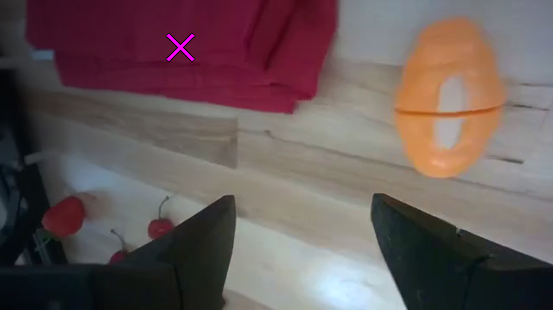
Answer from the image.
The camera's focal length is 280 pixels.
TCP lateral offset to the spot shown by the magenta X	left 7.5 cm
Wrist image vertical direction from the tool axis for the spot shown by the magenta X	up
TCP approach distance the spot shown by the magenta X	10.3 cm
